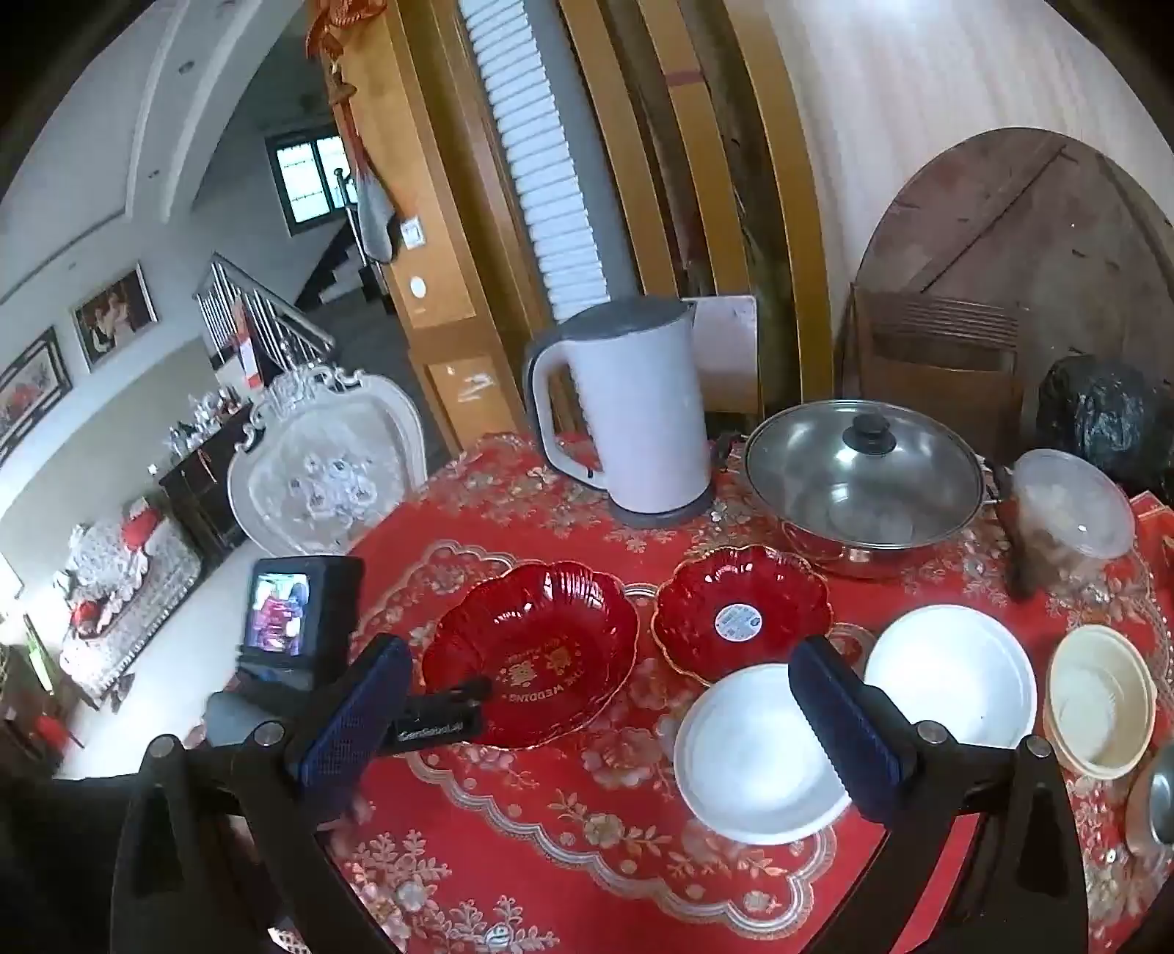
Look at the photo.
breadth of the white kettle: 18.2 centimetres.
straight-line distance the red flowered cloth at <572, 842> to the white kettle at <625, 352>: 41.6 centimetres.
